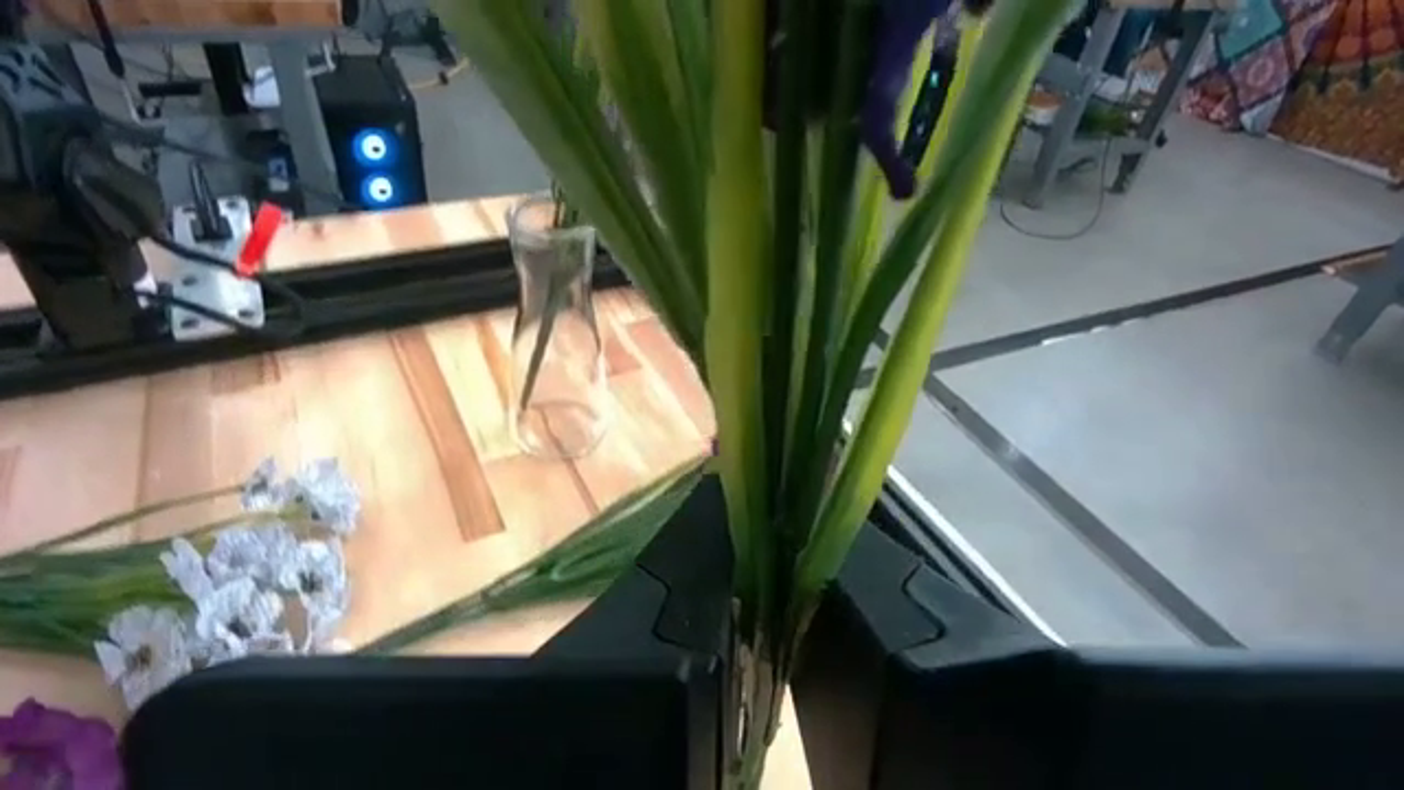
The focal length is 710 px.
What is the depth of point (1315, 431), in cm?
196.4
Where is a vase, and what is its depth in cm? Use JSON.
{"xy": [558, 409], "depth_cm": 41.1}
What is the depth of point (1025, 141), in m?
3.08
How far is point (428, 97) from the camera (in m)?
3.36
